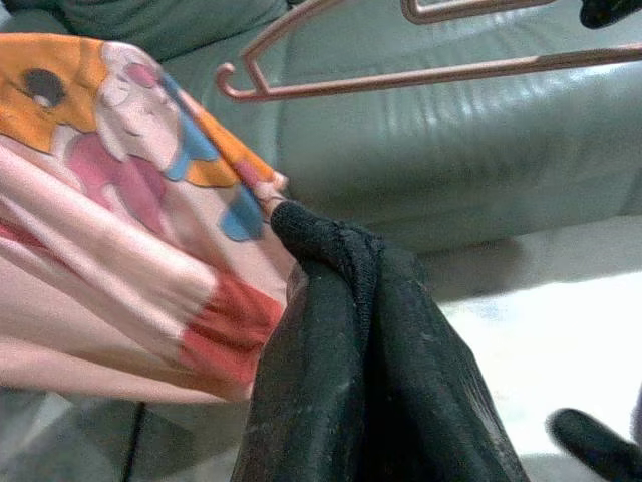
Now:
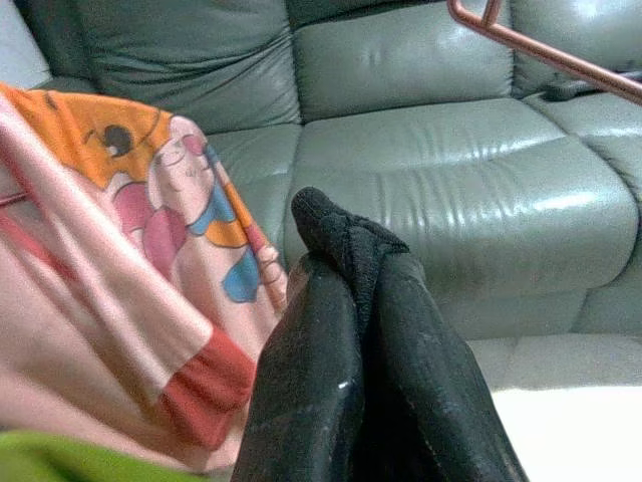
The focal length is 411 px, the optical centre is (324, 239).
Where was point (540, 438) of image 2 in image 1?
[582, 328]
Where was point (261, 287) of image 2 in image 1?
[266, 224]
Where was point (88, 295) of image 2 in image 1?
[71, 267]
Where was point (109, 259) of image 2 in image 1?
[80, 226]
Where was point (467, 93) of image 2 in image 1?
out of view
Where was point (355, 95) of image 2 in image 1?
out of view
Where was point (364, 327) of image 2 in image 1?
on the gripper
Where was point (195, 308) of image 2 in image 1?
[194, 257]
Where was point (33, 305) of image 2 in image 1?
[17, 286]
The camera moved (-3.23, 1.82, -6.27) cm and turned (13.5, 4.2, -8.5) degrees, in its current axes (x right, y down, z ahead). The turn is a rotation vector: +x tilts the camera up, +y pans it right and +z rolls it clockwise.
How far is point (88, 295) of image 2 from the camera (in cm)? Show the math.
Match in image 1: (71, 267)
Lens distortion: small
With the camera's turn undone = (71, 267) rotated by (-13.5, -4.2, 8.5) degrees = (8, 327)
Shift in x = 8 - 88 = -80 px
Pixels from centre = 8 - 324 = -316 px
Depth = (focal length * move right - pixels from centre * move ahead) / shift = (411 * (-3.23) - (-316) * (-6.27)) / (-80) = (-1327.53 - 1981.32) / (-80) = -3308.85 / (-80) = 41.4 cm
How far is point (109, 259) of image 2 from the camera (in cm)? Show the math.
Match in image 1: (80, 226)
Lens distortion: small
With the camera's turn undone = (80, 226) rotated by (-13.5, -4.2, 8.5) degrees = (32, 285)
Shift in x = 32 - 109 = -77 px
Pixels from centre = 32 - 324 = -292 px
Depth = (focal length * move right - pixels from centre * move ahead) / shift = (411 * (-3.23) - (-292) * (-6.27)) / (-77) = (-1327.53 - 1830.84) / (-77) = -3158.37 / (-77) = 41.0 cm
